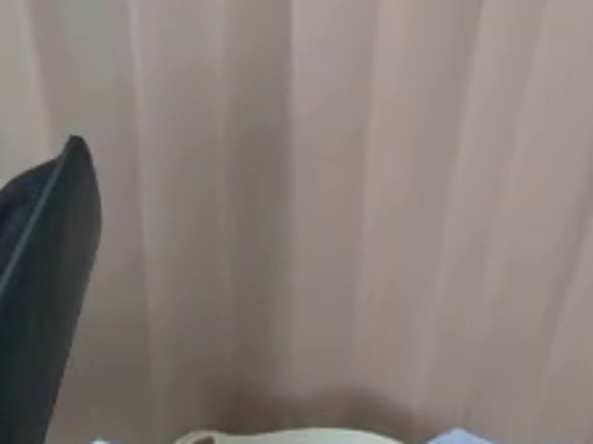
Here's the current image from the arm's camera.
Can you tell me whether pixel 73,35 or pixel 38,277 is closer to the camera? pixel 38,277
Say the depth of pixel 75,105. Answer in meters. 0.880 m
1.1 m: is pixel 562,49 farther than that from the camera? no
